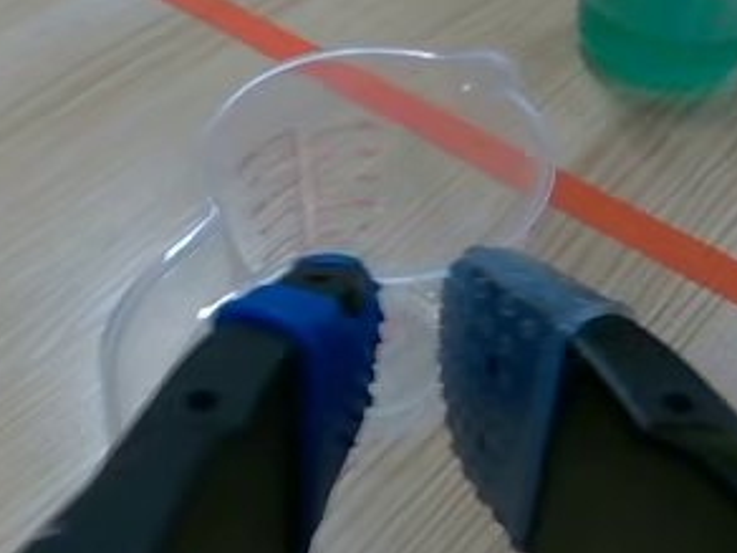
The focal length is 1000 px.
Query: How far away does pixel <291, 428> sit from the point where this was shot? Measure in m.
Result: Around 0.094 metres
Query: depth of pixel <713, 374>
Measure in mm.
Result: Around 323 millimetres
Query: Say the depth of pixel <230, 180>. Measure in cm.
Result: Around 28.6 centimetres
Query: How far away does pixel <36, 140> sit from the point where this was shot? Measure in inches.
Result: Around 15.6 inches
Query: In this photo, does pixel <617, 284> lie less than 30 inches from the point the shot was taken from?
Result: Yes
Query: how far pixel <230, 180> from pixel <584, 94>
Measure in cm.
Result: Around 19.6 centimetres
